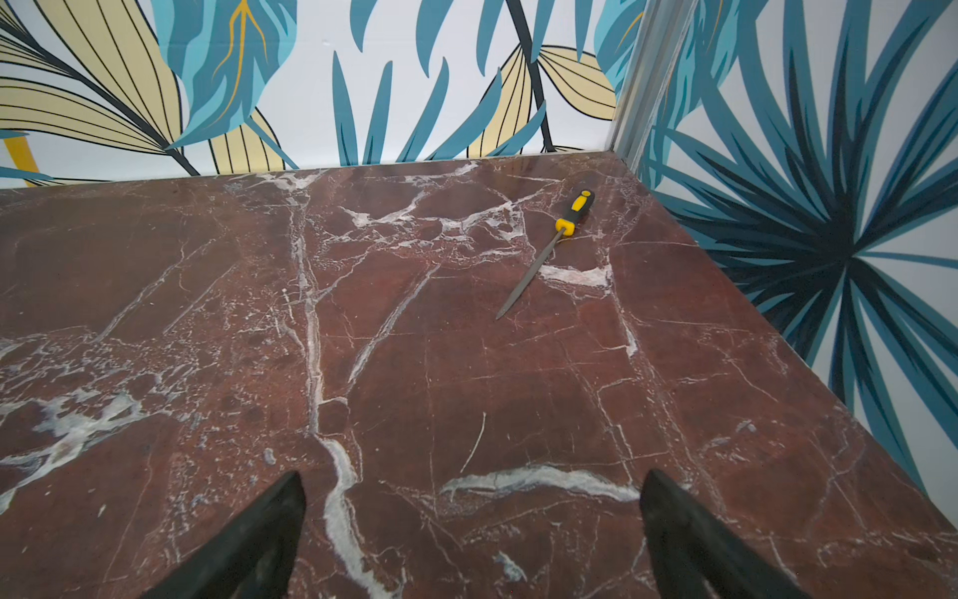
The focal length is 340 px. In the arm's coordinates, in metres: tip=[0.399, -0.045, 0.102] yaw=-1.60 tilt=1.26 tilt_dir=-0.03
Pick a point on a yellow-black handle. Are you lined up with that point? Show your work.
Yellow-black handle: at (575, 212)
Where the gripper would land if it went straight down: (466, 556)
Gap right in the image ~ 0.097 m
Gap up in the image ~ 0.246 m
Image right, in the arm's axes = (cos(yaw), sin(yaw)) = (cos(-1.60), sin(-1.60)) = (-0.029, -1.000)
Image up, in the arm's axes = (-sin(yaw), cos(yaw)) = (1.000, -0.029)
Move = gap right * image right + gap up * image up = 0.097 * (-0.029, -1.000) + 0.246 * (1.000, -0.029) = (0.243, -0.104) m
Goal = tip + move = (0.399, -0.045) + (0.243, -0.104) = (0.642, -0.149) m
Length of the move = sqrt(0.243**2 + (-0.104)**2) = 0.264 m
Lined up (within 0.02 m)? 0.264 >= 0.02, so no
